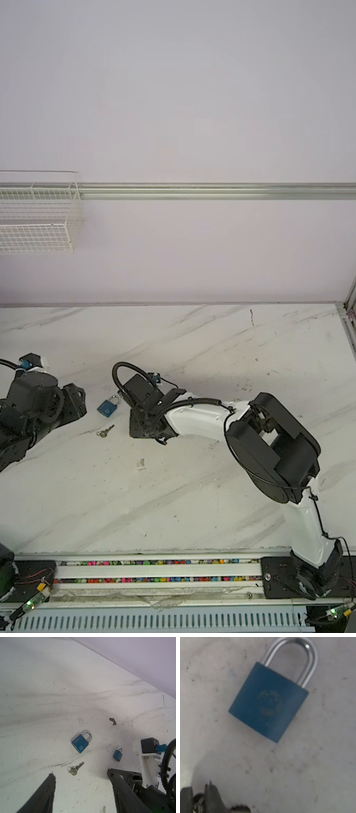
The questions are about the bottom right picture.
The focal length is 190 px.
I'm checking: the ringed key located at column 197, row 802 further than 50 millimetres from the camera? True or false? true
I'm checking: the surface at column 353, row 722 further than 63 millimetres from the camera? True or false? true
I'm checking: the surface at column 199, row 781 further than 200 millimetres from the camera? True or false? false
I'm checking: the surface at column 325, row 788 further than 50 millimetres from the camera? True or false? true
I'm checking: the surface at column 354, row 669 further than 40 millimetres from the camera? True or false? true
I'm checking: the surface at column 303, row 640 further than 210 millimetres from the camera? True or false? false
